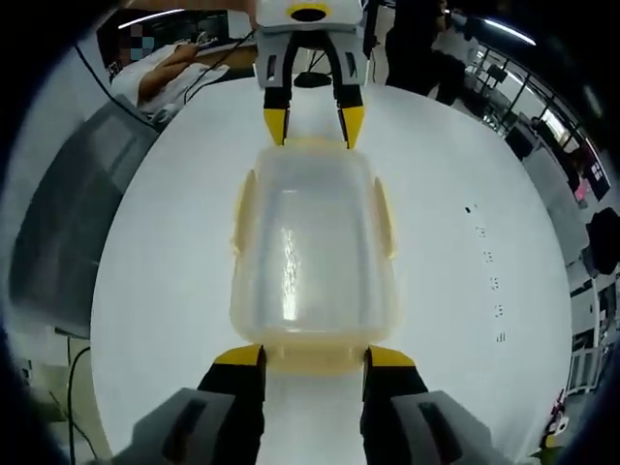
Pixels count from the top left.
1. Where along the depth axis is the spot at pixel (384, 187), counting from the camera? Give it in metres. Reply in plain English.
The spot at pixel (384, 187) appears at a camera distance of 0.261m.
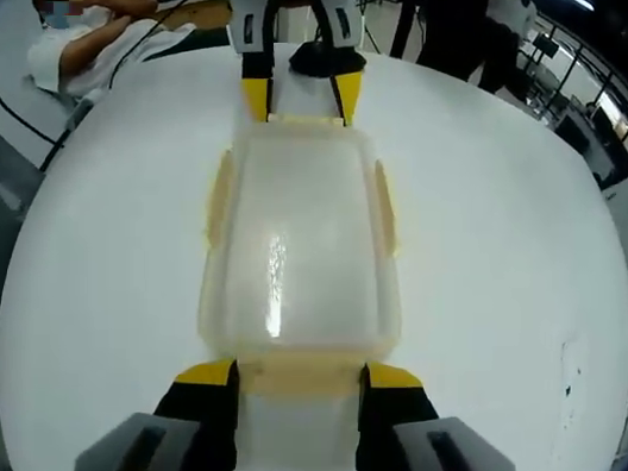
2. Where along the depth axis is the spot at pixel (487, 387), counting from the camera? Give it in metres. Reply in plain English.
The spot at pixel (487, 387) appears at a camera distance of 0.120m.
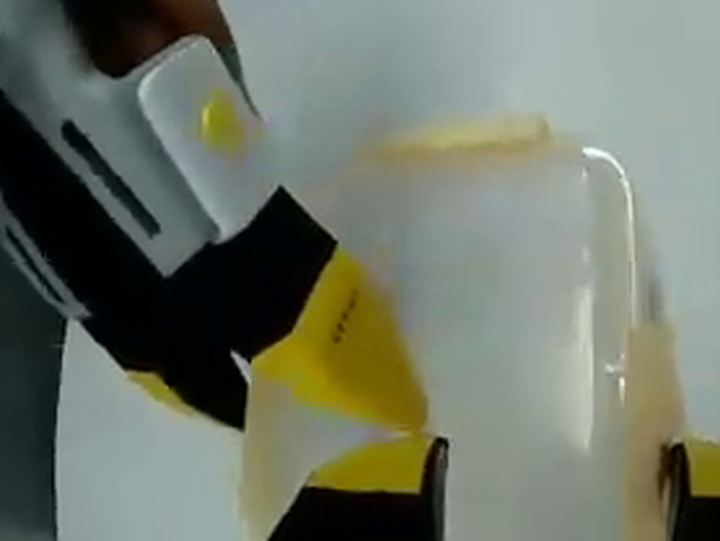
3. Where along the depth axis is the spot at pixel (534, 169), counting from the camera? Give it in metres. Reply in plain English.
The spot at pixel (534, 169) appears at a camera distance of 0.220m.
